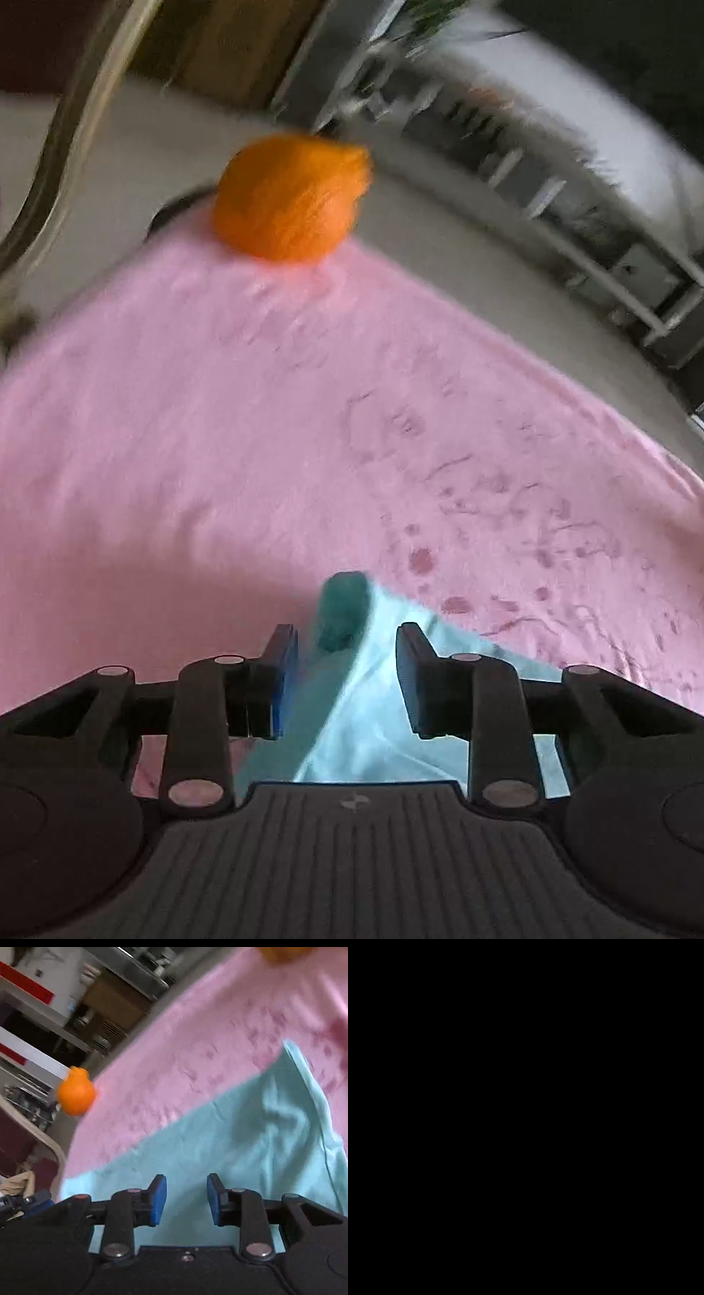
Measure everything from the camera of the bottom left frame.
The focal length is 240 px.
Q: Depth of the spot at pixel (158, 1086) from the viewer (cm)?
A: Looks like 30.1cm.
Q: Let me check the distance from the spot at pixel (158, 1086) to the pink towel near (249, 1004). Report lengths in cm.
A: Estimated: 14.6cm.
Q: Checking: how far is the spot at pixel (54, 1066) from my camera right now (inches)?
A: Roughly 131.4in from the viewpoint.
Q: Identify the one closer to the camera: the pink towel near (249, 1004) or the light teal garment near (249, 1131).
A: That would be the light teal garment.
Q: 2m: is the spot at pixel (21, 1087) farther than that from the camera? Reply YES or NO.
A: YES
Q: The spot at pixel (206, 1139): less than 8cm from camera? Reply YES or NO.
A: NO
